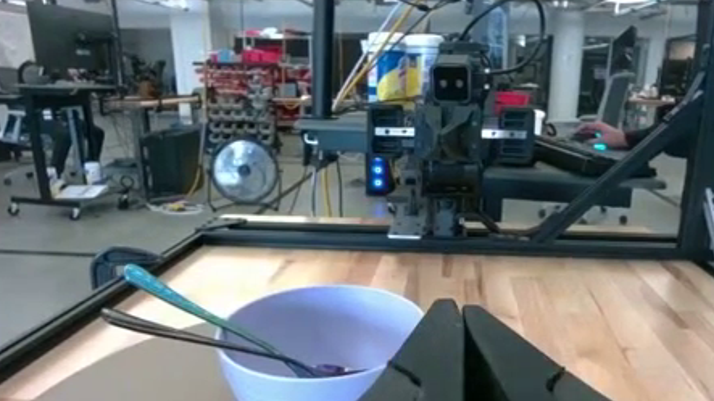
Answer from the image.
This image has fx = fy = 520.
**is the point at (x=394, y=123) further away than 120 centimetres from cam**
no

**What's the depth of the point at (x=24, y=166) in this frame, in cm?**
~425.1 centimetres

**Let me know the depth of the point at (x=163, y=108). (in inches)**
~144.8 inches

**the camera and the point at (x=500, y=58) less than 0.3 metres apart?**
no

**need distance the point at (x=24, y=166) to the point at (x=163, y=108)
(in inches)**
~54.7 inches

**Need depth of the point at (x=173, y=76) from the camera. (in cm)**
~409.8 centimetres

